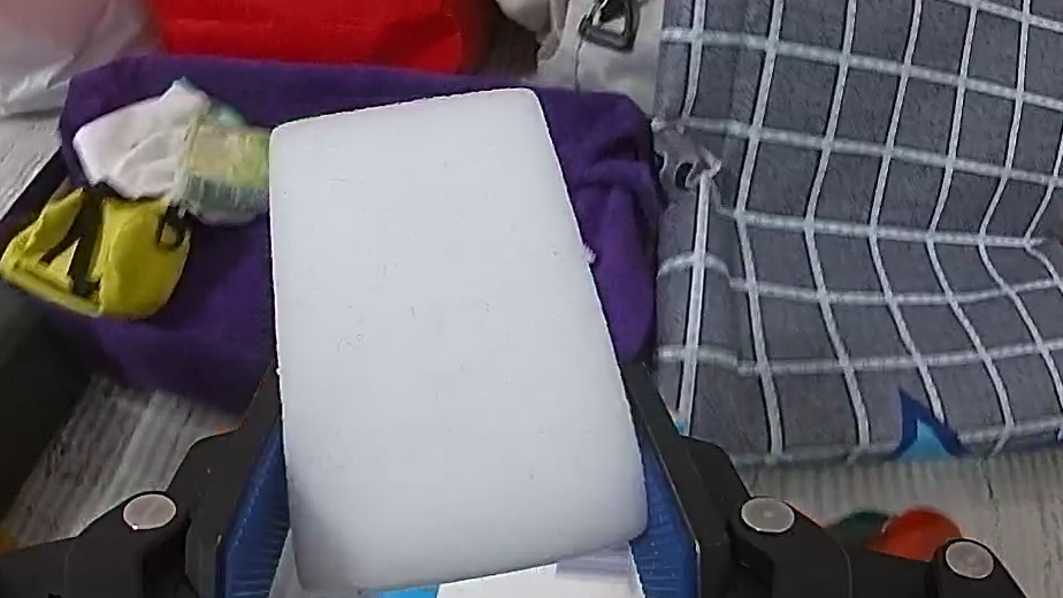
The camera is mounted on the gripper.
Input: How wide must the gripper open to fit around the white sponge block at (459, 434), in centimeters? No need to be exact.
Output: 5cm
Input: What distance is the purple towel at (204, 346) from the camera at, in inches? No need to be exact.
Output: 11in
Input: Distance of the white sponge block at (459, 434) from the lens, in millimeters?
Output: 93mm
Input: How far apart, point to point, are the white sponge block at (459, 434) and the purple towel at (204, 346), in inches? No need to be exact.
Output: 8in
